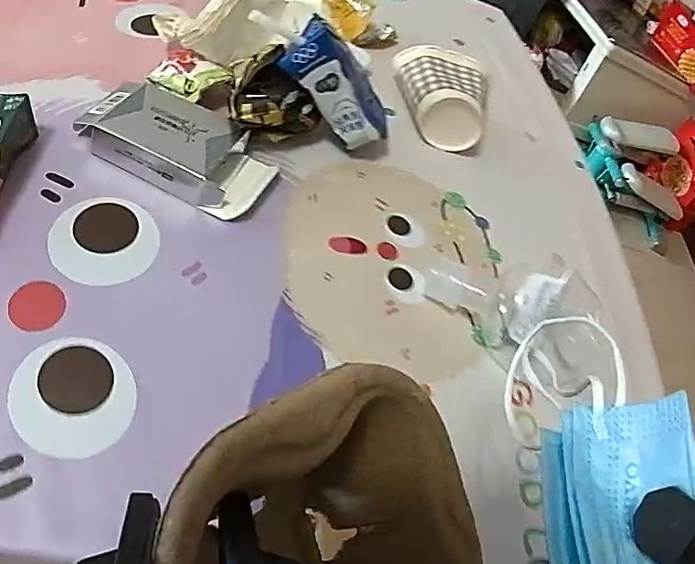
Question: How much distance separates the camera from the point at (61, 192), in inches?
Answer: about 12.7 in

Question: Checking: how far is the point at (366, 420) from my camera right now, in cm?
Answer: about 14.4 cm

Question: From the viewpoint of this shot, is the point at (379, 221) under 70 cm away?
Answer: yes

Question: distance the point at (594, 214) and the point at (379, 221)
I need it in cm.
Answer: about 23.5 cm

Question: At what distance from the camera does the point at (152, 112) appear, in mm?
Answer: about 352 mm

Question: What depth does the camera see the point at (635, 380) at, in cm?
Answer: about 39.0 cm

